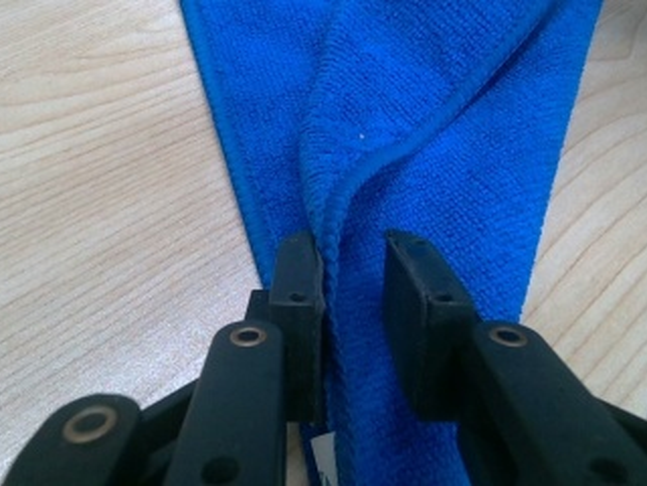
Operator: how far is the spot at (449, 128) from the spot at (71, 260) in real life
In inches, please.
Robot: 4.3 inches
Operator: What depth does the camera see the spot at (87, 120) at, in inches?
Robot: 5.1 inches
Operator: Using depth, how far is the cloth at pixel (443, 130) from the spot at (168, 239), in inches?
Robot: 3.3 inches
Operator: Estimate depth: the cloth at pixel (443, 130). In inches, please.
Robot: 5.0 inches
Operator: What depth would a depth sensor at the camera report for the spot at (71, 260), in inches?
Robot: 4.4 inches
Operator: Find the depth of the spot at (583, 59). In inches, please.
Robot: 5.8 inches
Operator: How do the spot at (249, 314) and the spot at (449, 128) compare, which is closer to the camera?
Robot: The spot at (249, 314)
